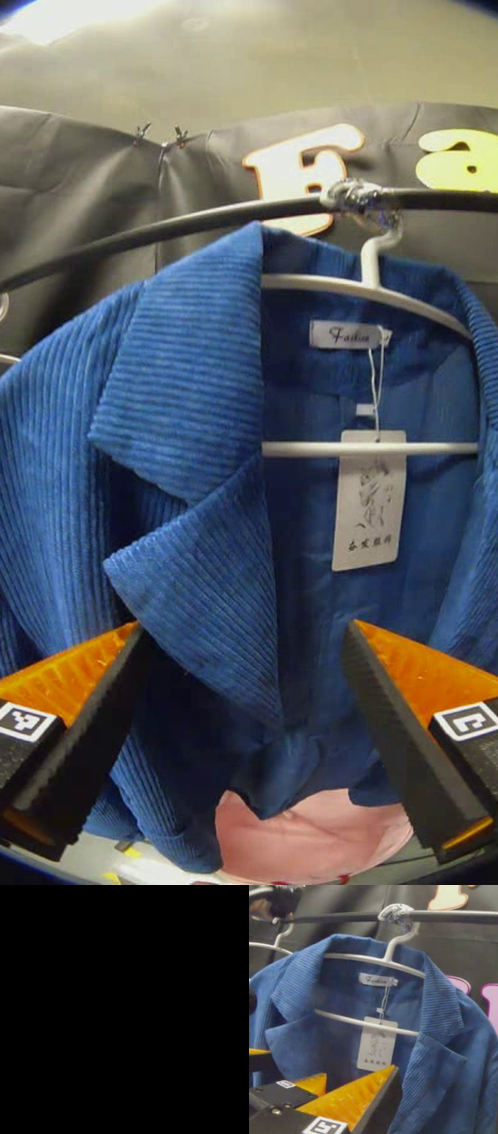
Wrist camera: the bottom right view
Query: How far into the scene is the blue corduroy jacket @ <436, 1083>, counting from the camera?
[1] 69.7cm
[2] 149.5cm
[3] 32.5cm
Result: 3
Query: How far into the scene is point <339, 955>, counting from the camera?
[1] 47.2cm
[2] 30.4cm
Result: 2
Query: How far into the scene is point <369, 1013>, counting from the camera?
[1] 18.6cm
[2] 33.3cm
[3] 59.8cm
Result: 2
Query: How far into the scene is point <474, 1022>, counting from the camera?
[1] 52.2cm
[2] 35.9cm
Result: 2
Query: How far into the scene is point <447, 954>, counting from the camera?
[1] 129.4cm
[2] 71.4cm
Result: 2
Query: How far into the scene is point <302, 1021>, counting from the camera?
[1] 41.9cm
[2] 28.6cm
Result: 2
